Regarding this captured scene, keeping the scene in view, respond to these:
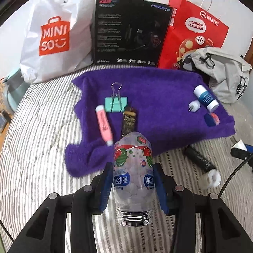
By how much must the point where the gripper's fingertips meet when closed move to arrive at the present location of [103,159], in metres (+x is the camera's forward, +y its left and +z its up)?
(0.025, 0.038, 0.001)

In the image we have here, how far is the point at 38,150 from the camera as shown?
0.569ft

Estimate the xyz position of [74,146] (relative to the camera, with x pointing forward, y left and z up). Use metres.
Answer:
(0.137, 0.065, -0.023)

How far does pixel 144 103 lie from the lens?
0.813 feet

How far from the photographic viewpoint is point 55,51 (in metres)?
0.216

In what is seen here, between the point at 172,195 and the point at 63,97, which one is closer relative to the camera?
the point at 172,195

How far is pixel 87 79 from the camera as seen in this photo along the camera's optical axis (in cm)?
23.9

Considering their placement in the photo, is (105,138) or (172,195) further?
(105,138)

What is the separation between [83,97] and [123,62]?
221 millimetres

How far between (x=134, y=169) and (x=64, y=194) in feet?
0.422

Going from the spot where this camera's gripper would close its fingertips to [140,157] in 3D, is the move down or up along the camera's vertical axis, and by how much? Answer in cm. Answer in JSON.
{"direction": "up", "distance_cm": 1.9}

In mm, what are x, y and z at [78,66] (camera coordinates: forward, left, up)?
(305, 143, 179)

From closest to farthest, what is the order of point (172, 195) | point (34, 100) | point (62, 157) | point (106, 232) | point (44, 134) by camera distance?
point (172, 195), point (106, 232), point (62, 157), point (44, 134), point (34, 100)

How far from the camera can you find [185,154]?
19.0 cm

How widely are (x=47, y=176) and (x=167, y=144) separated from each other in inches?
7.83

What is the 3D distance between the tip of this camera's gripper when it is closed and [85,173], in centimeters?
7.4

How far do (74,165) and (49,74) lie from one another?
11.39 inches

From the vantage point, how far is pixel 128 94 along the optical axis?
0.860 feet

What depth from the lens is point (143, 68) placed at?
0.282 metres

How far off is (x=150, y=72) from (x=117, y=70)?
0.089 m

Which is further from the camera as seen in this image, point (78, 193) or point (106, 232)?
point (106, 232)

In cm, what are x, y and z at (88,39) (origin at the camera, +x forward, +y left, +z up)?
(26.1, 11.0, 24.9)

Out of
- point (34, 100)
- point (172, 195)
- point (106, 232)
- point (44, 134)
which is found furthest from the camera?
point (34, 100)

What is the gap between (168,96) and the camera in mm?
274

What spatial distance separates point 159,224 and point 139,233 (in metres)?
0.031

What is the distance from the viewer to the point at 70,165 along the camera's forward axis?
134 millimetres

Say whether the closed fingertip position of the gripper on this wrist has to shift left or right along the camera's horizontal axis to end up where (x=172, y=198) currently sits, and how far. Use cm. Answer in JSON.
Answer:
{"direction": "right", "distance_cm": 2.3}
